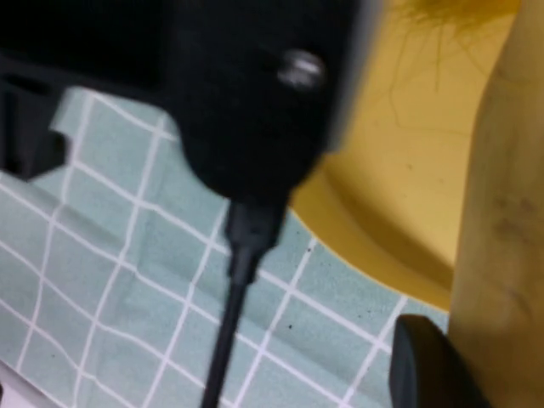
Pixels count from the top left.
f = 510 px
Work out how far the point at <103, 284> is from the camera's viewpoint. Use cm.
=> I'd estimate 30.3 centimeters.
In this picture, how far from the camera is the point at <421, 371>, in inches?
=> The depth is 3.5 inches.
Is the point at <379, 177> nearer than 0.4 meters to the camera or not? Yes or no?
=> Yes
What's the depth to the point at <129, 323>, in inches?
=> 11.8 inches, roughly.
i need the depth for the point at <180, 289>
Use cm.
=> About 28.1 centimeters.
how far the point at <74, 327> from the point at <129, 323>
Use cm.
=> Best guess: 4.4 centimeters.
